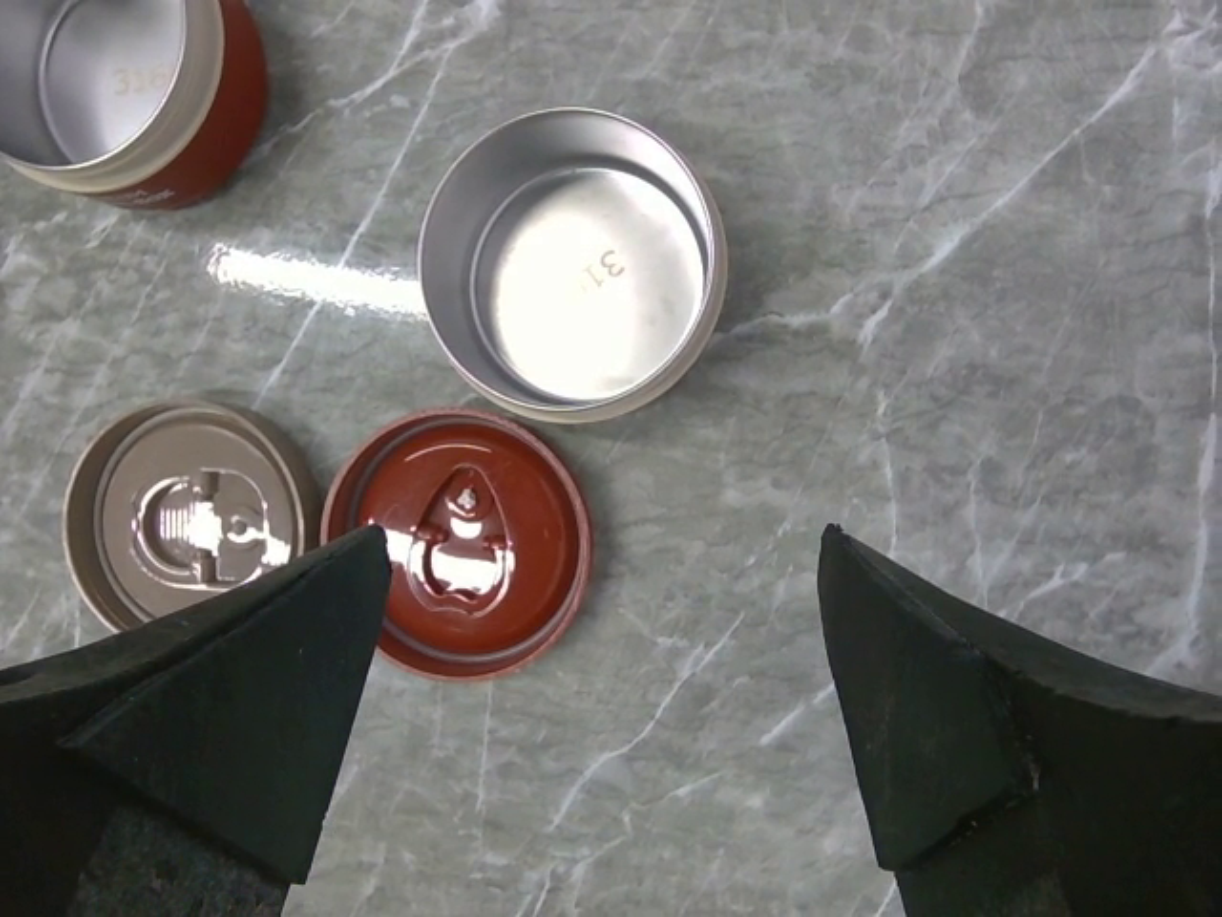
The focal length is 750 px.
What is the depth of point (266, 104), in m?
0.336
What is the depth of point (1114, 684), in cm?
7.4
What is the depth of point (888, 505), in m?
0.315
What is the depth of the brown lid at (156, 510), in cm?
34.8
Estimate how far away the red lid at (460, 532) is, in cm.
32.4
